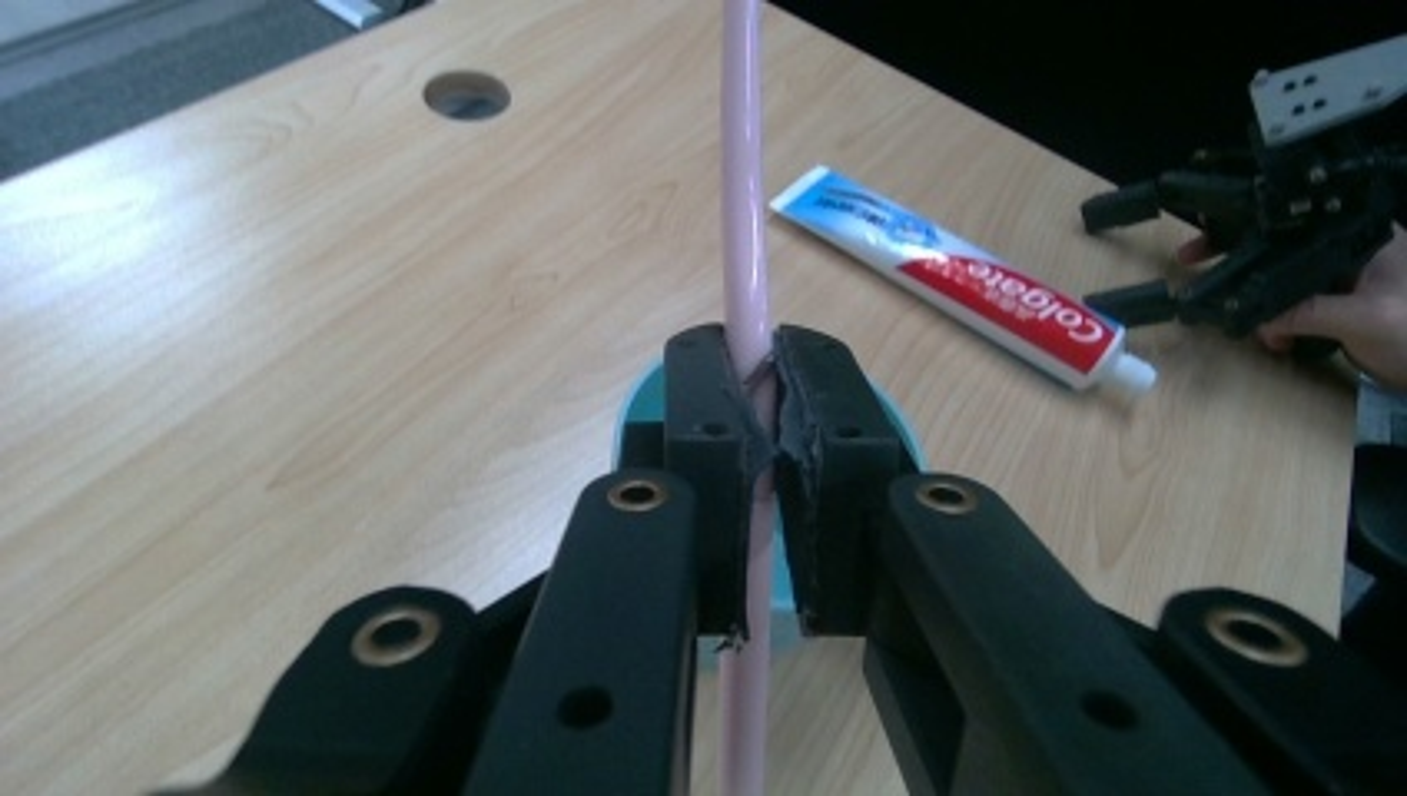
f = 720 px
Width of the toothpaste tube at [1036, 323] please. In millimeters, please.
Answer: 35 mm
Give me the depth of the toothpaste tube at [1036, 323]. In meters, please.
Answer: 0.355 m
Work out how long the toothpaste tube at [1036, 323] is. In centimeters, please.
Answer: 20.9 cm
